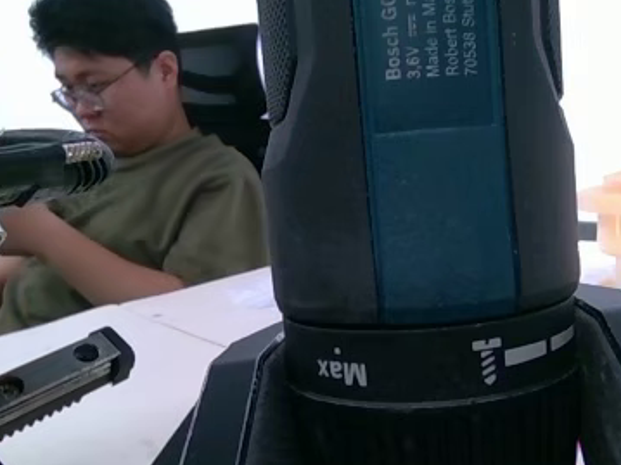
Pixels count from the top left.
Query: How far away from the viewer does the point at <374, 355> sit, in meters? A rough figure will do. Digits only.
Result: 0.07
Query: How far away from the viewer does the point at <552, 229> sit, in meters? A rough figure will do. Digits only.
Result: 0.07
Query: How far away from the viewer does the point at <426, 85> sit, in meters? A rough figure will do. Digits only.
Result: 0.07
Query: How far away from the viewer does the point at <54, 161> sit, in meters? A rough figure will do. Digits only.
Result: 0.15
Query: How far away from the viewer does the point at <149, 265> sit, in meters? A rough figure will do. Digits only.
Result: 0.93
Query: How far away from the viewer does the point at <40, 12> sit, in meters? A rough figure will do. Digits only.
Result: 0.95
